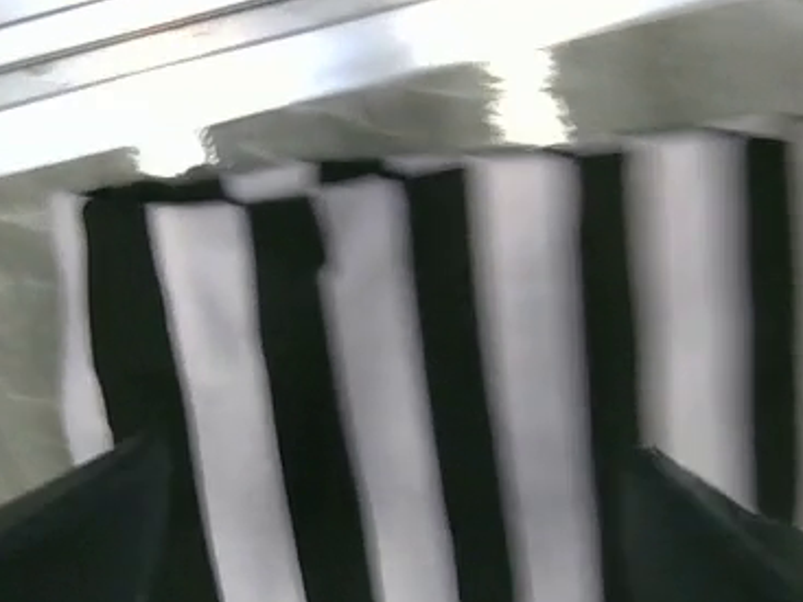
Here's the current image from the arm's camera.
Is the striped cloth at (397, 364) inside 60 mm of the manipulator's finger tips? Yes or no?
No

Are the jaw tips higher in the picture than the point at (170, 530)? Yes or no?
Yes

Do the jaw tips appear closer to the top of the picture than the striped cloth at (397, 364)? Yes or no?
No

